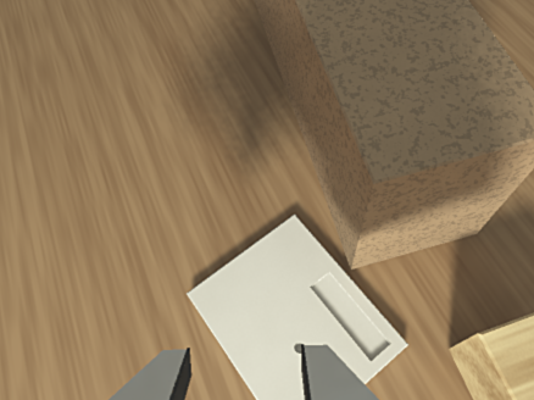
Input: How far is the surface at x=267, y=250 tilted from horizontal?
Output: Approximately 0 degrees
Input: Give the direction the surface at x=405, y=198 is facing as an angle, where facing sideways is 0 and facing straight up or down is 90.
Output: Approximately 0 degrees
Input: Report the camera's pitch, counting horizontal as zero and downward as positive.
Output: Approximately 63 degrees
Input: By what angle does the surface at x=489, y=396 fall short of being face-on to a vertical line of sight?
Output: Approximately 90 degrees
